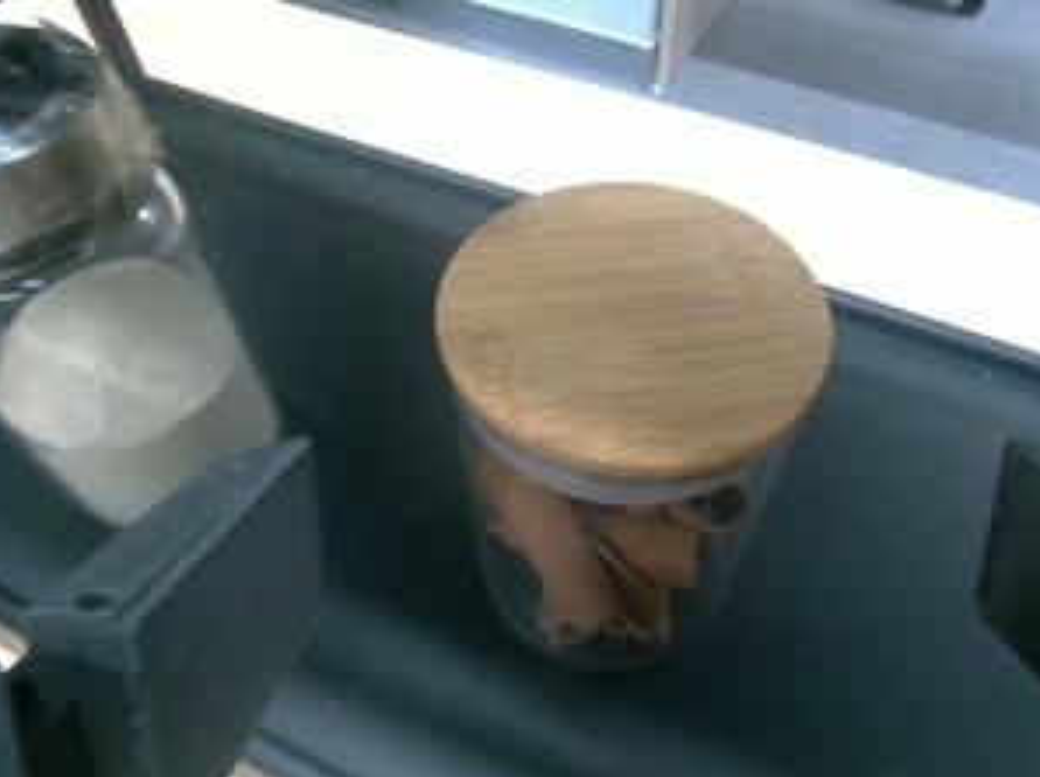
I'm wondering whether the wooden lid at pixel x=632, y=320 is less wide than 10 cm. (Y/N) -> Y
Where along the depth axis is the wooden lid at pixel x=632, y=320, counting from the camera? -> In camera coordinates, the wooden lid at pixel x=632, y=320 has a depth of 129 mm.
